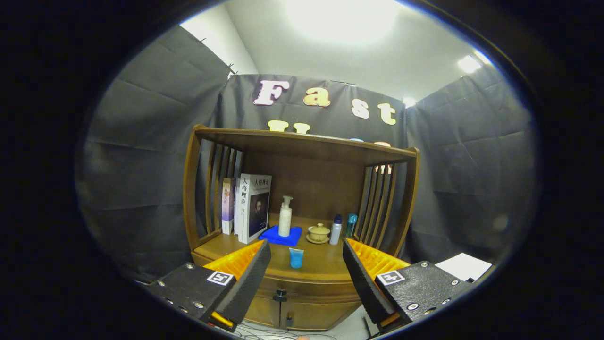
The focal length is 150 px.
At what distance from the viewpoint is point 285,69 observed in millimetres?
1816

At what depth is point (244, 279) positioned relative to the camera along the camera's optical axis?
6.9cm

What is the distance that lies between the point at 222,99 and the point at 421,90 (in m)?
2.477

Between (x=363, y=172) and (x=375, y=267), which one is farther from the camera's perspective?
(x=363, y=172)

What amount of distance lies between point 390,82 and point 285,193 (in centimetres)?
224.9

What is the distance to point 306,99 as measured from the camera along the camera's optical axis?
1.084 m

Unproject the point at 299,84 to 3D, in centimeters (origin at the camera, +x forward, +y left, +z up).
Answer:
(108.3, 5.7, 88.7)

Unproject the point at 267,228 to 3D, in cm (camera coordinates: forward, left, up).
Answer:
(59.9, 16.1, -25.2)

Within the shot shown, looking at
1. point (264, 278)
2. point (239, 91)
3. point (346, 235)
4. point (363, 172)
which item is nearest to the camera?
point (264, 278)

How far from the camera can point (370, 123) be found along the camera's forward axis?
1.094m

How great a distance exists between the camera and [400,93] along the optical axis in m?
1.560

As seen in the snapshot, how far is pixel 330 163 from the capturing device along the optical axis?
64.2cm

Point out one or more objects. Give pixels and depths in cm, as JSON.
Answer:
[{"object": "closed drawer", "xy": [306, 289], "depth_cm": 28.4}, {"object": "small translucent blue cup", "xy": [296, 258], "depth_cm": 35.8}, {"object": "folded blue cloth", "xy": [289, 241], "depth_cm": 49.4}, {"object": "saucer", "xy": [318, 241], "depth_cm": 51.3}, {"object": "white pump bottle", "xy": [285, 217], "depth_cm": 53.8}, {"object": "teal bottle", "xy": [351, 225], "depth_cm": 54.4}]

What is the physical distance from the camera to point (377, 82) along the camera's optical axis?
5.289ft

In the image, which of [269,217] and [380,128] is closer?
[269,217]

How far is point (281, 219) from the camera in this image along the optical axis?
540 millimetres

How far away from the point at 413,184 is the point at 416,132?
1154mm

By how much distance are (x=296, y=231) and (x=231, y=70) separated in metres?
1.634
